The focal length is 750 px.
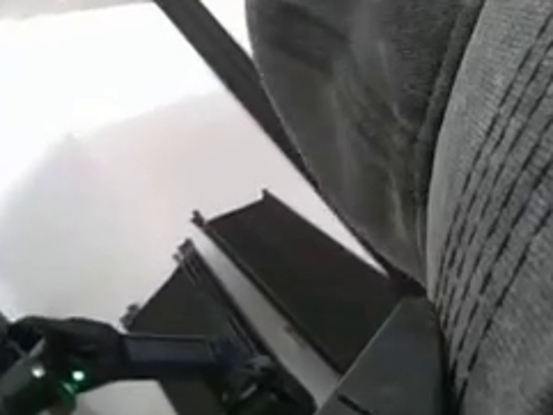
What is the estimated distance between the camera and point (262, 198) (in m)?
3.687

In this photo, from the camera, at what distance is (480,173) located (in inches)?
3.53

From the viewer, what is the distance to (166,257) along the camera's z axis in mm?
3493

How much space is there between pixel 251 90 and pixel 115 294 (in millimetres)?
2884

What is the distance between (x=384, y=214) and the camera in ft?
0.458

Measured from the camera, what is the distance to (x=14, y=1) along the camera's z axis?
3604mm

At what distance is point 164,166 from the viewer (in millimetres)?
3680

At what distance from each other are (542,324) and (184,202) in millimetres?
3584

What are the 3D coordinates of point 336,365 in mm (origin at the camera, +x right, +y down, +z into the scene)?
(271, 694, 3251)

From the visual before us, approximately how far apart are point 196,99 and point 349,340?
148.2 centimetres

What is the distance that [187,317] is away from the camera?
3441 mm

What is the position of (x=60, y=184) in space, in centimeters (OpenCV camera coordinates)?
(-98.1, -10.7, 361.6)

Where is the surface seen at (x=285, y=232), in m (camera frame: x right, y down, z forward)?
(0.058, 0.122, 3.617)

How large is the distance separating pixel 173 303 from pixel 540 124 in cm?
344.3

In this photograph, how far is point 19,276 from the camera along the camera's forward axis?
12.296 ft

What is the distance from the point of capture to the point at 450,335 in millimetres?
86
